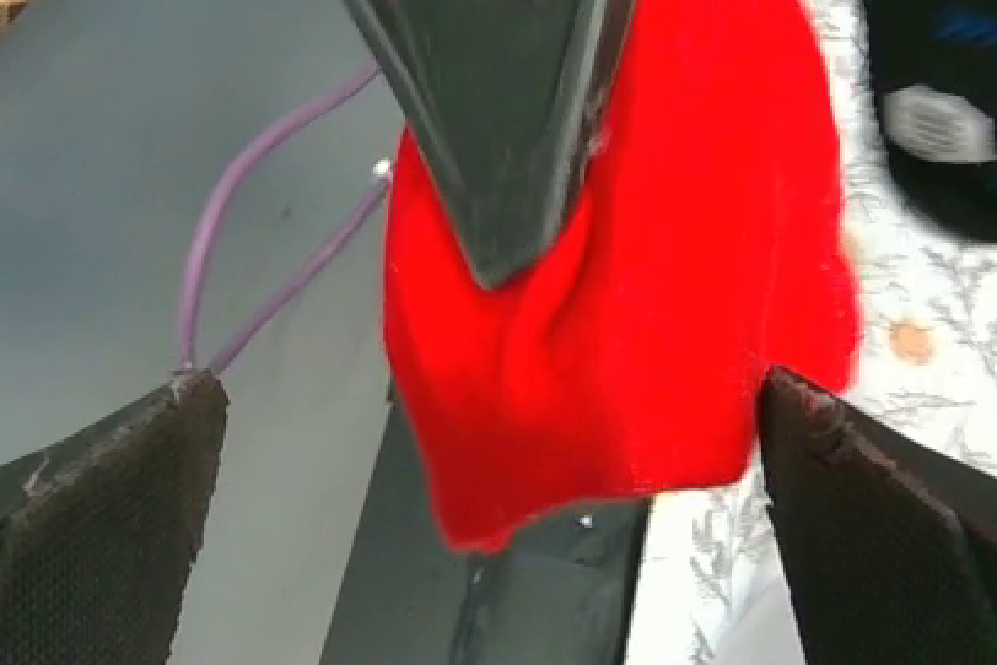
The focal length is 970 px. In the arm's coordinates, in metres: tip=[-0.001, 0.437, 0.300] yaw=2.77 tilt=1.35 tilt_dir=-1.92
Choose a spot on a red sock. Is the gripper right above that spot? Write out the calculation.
Red sock: pixel (590, 381)
Where the gripper would land: (487, 387)
Offset right in the image: about 0.016 m
Offset up in the image: about -0.012 m
Image right, in the arm's axes = (cos(yaw), sin(yaw)) = (cos(2.77), sin(2.77)) = (-0.932, 0.363)
Image up, in the arm's axes = (-sin(yaw), cos(yaw)) = (-0.363, -0.932)
Move = offset right * image right + offset up * image up = 0.016 * (-0.932, 0.363) + (-0.012) * (-0.363, -0.932) = (-0.011, 0.017) m
Target = tip + move = (-0.001, 0.437) + (-0.011, 0.017) = (-0.012, 0.454) m
Distance to move = sqrt((-0.011)^2 + 0.017^2) = 0.02025 m
Lined up (within 0.02 m)? 0.02025 >= 0.02, so no
